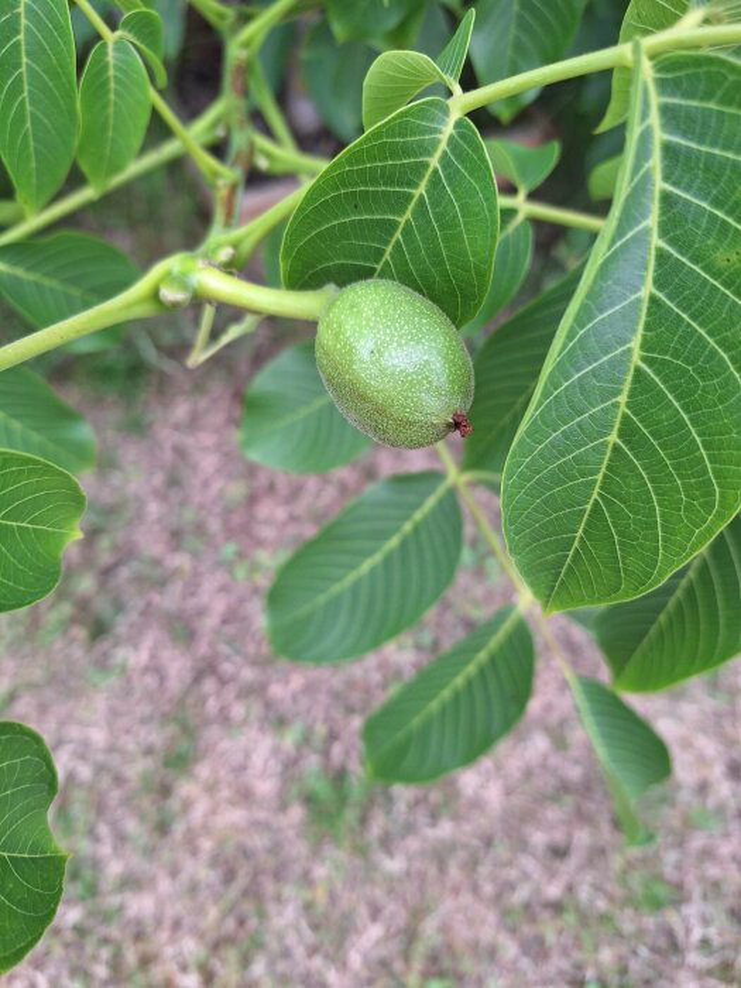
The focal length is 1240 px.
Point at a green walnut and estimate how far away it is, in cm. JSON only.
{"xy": [394, 364], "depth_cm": 25.3}
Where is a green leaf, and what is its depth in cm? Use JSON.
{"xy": [402, 212], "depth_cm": 26.1}
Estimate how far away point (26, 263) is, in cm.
39.0
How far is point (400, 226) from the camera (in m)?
0.264
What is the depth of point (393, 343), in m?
0.253
